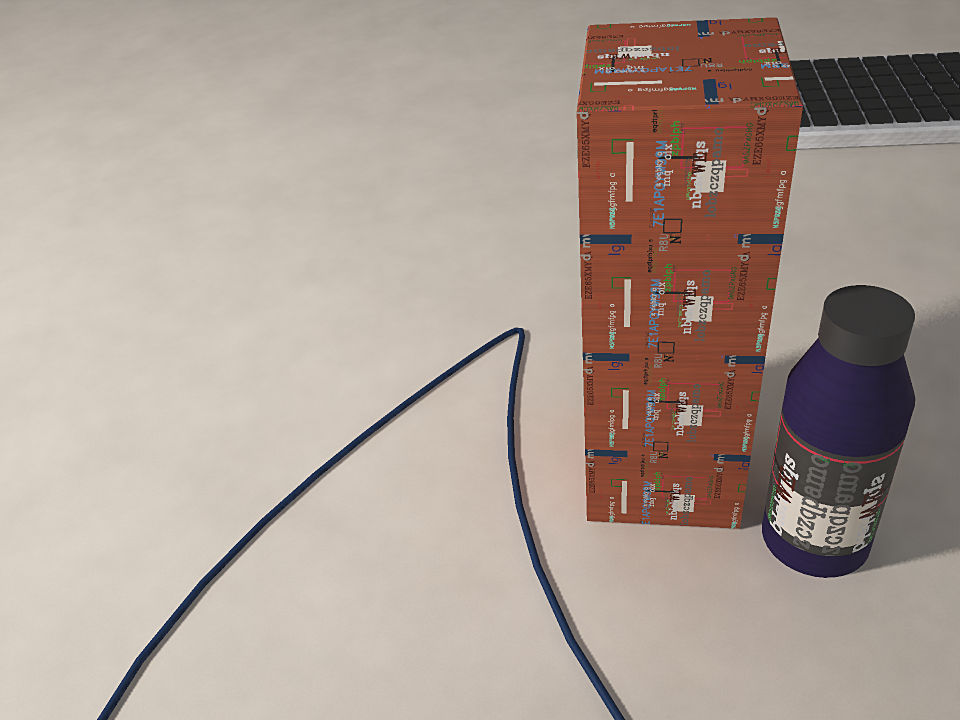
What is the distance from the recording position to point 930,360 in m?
0.474

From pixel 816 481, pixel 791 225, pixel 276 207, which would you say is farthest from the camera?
pixel 276 207

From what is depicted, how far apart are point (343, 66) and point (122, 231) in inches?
11.85

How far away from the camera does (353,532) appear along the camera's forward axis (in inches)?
16.61

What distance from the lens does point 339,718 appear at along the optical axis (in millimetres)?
352

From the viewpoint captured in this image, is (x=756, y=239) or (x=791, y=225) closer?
(x=756, y=239)

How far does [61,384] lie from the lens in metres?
0.527

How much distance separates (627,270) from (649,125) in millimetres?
56

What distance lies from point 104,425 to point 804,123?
20.14 inches

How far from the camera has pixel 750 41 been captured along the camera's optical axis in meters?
0.309

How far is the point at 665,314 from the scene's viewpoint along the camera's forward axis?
330 mm

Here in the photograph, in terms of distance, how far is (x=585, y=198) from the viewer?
0.992 ft

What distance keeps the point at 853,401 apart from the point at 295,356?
12.52 inches

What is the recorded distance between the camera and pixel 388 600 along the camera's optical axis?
39.1 cm

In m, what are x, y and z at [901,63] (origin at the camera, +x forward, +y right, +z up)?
(0.707, 0.333, 0.234)

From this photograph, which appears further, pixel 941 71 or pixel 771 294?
pixel 941 71

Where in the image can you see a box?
[679, 259]

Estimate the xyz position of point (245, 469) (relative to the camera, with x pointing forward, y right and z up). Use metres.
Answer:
(0.460, -0.120, -0.056)
